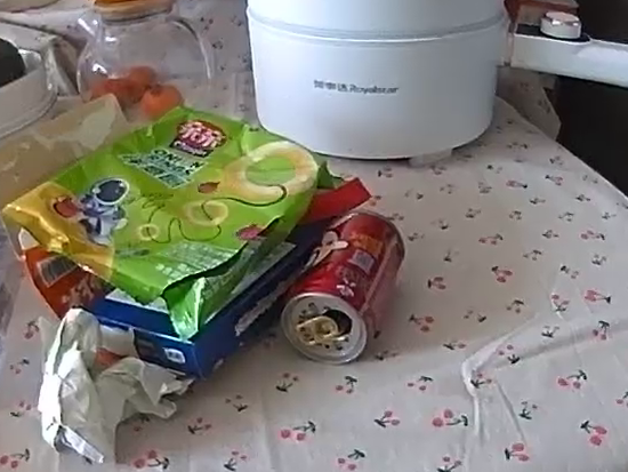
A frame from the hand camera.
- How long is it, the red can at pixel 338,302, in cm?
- About 9.6 cm.
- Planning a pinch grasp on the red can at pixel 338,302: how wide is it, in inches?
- About 1.9 in.
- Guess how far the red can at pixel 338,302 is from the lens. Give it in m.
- About 0.369 m.
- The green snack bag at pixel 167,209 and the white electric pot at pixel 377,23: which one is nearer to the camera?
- The green snack bag.
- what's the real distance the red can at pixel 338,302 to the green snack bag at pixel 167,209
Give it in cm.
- About 12.0 cm.
